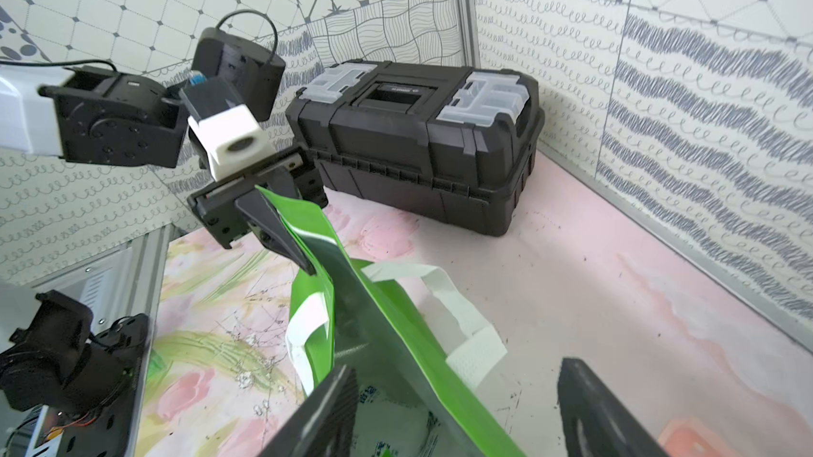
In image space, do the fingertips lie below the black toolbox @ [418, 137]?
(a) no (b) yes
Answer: (b)
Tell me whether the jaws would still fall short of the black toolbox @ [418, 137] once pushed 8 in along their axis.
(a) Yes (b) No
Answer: (a)
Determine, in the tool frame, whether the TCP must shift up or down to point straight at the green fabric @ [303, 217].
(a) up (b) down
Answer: (b)
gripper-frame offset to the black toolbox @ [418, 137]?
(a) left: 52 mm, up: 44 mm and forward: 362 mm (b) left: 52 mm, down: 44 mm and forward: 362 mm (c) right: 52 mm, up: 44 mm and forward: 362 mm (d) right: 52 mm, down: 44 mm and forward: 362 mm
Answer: (b)
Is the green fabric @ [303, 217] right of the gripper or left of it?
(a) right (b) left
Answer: (b)
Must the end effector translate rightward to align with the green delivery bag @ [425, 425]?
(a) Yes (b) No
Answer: (b)
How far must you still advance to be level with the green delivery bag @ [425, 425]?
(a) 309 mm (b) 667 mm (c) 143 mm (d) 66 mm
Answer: (c)
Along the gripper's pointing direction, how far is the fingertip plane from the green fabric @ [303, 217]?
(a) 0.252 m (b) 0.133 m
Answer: (b)
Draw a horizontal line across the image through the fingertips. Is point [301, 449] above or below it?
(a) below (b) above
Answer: (a)
